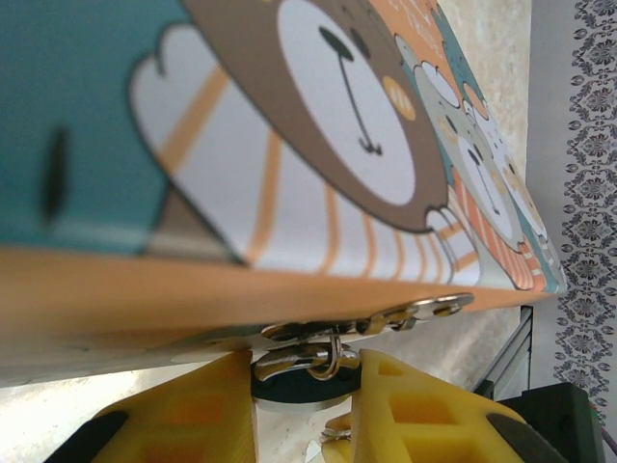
### Give me the depth of pixel (591, 131). Answer in inches.
20.4 inches

### Estimate the camera's range to pixel (589, 197). Answer in inches.
21.0 inches

### Can you tell how far pixel (576, 407) is from the camera? Answer in inches.
5.7 inches

